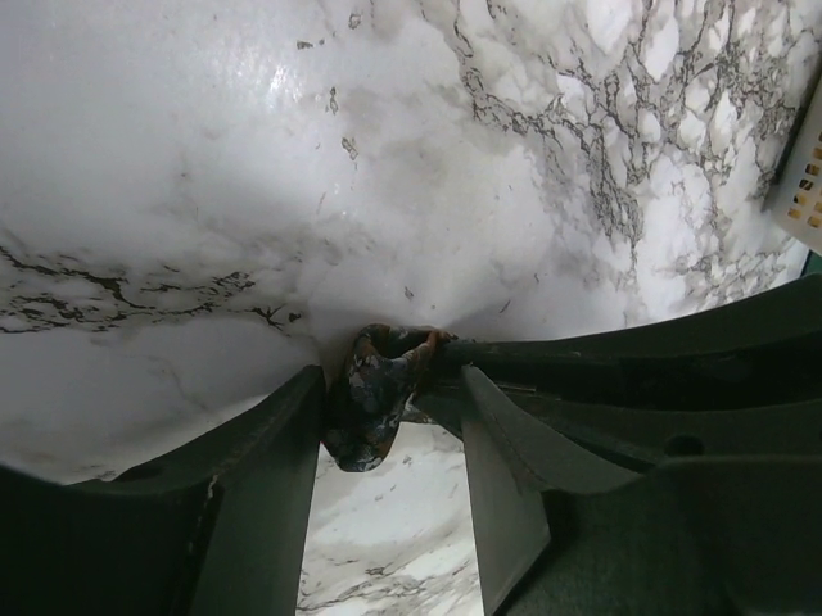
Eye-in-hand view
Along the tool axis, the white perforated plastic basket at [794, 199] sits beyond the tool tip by 19 cm.
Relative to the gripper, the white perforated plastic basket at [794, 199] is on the right.
